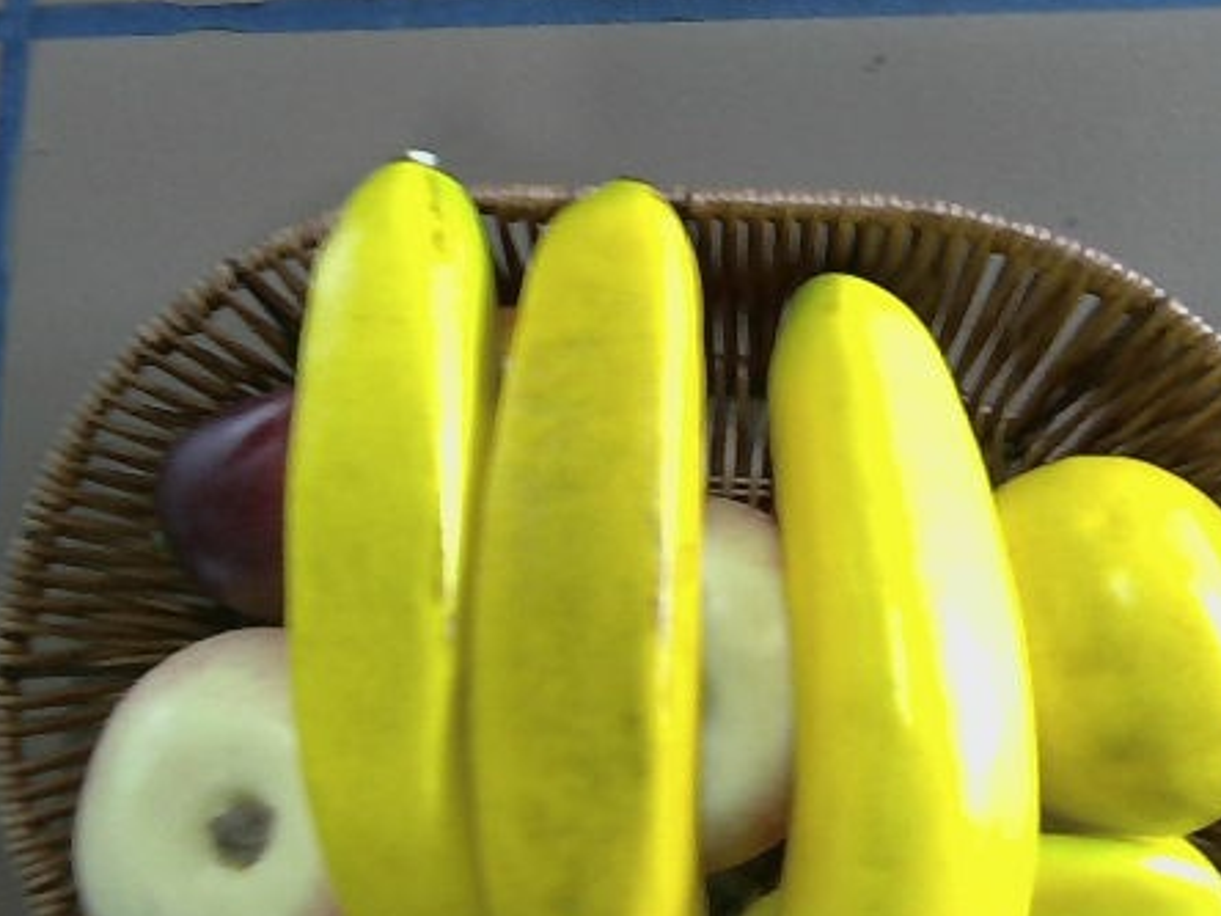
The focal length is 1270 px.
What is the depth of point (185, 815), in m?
0.257
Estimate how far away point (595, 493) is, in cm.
22.8
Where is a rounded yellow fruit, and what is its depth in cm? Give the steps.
Location: (1150, 645)
Endpoints: (1138, 459), (1197, 831)
Size in pixels = √((1197 − 1138)² + (831 − 459)²) = 377 px
Real size ≈ 7.3 cm
Depth = focal length × real size / size in pixels = 1270 × 7.3 / 377 = 24.6 cm
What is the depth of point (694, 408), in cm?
24.3
